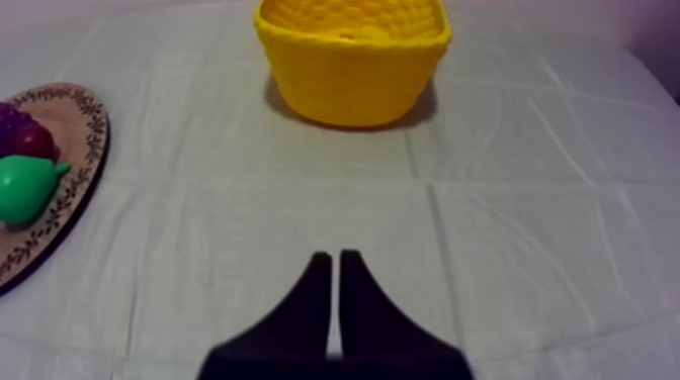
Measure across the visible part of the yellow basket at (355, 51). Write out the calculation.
Physical size ≈ 14.9 cm
Edge pixels: (270, 63), (436, 63)
Apparent size = 436 − 270 = 166 px
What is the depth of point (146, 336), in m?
0.237
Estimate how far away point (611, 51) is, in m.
0.630
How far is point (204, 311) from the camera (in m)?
0.256
